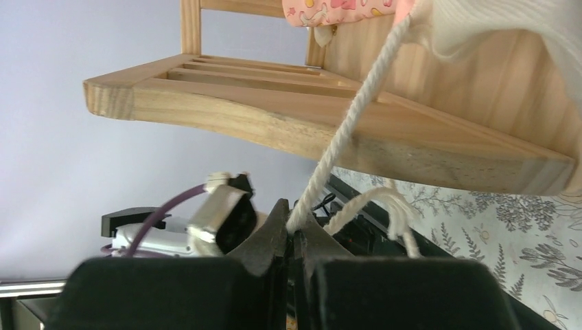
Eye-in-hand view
### By what amount is pixel 231,19 deeper than pixel 534,232? No need to be exact.
0.52 m

